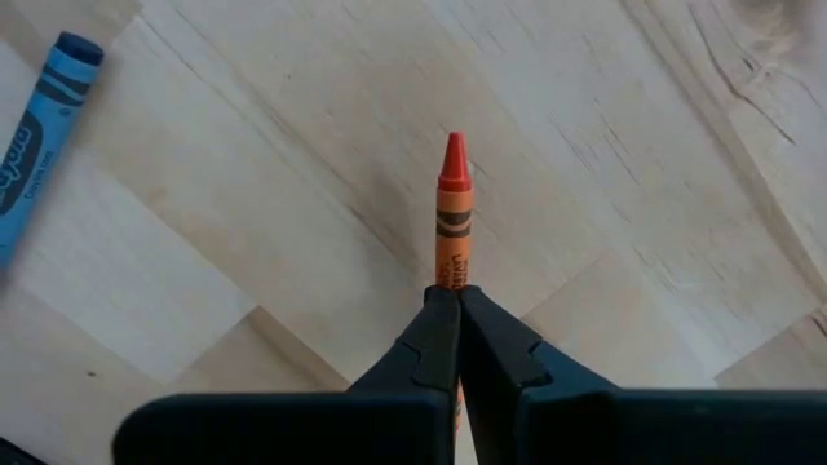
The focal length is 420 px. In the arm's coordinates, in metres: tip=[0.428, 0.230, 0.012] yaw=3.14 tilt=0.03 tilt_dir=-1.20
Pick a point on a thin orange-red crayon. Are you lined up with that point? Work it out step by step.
Thin orange-red crayon: pixel (452, 208)
Spot straight below the gripper: (457, 282)
Error right in the image ≈ -0.003 m
Error up in the image ≈ 0.028 m
Image right, in the arm's axes = (cos(yaw), sin(yaw)) = (cos(3.14), sin(3.14)) = (-1.000, 0.002)
Image up, in the arm's axes = (-sin(yaw), cos(yaw)) = (-0.002, -1.000)
Move = error right × image right + error up × image up = -0.003 × (-1.000, 0.002) + 0.028 × (-0.002, -1.000) = (0.003, -0.028) m
Goal = tip + move = (0.428, 0.230) + (0.003, -0.028) = (0.431, 0.202) m
Distance to move = √(0.003² + (-0.028)²) = 0.028 m
Lined up (within 0.02 m)? 0.028 ≥ 0.02, so no
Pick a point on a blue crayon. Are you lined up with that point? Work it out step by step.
Blue crayon: pixel (38, 129)
Spot straight below the gripper: (457, 282)
Error right in the image ≈ -0.099 m
Error up in the image ≈ 0.045 m
Image right, in the arm's axes = (cos(yaw), sin(yaw)) = (cos(3.14), sin(3.14)) = (-1.000, 0.002)
Image up, in the arm's axes = (-sin(yaw), cos(yaw)) = (-0.002, -1.000)
Move = error right × image right + error up × image up = -0.099 × (-1.000, 0.002) + 0.045 × (-0.002, -1.000) = (0.099, -0.045) m
Goal = tip + move = (0.428, 0.230) + (0.099, -0.045) = (0.527, 0.185) m
Distance to move = √(0.099² + (-0.045)²) = 0.109 m
Lined up (within 0.02 m)? 0.109 ≥ 0.02, so no
